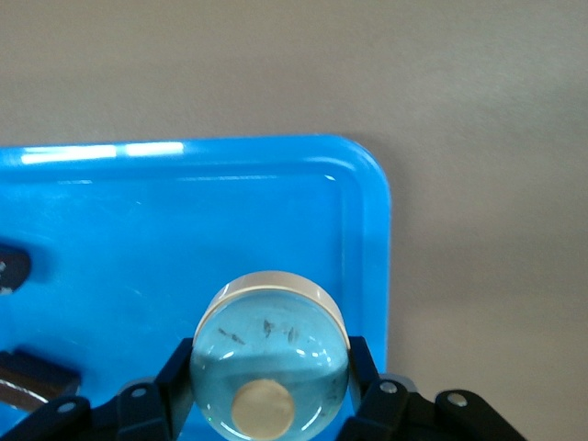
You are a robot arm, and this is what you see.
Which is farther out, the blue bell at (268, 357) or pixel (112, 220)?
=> Pixel (112, 220) is deeper.
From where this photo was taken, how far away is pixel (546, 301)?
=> Close to 22.4 centimeters.
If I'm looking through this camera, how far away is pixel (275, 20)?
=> 20.3 centimeters from the camera.
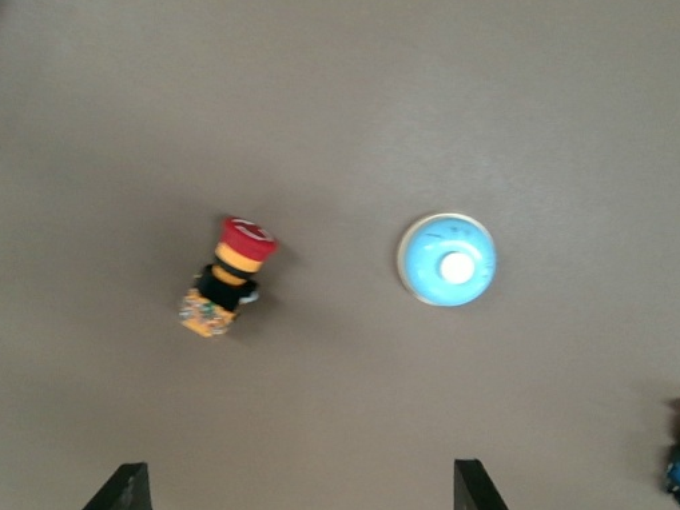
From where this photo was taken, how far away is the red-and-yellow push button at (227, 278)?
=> Close to 33.3 centimeters.
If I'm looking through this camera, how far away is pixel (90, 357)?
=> 36.9 centimeters from the camera.
